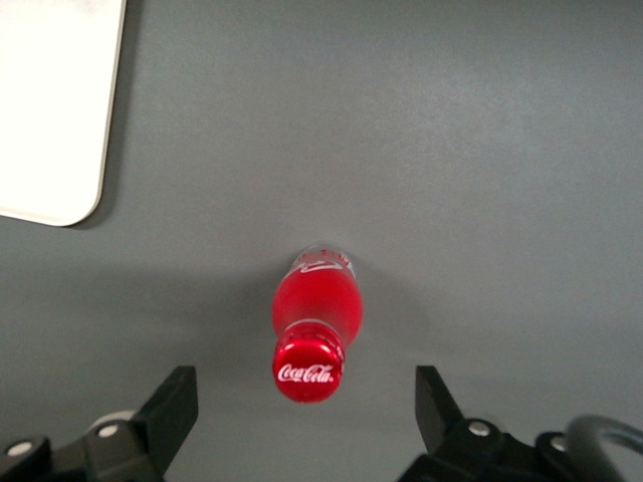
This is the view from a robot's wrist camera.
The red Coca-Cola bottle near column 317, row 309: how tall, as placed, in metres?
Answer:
0.186
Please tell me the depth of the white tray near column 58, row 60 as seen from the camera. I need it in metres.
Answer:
0.300
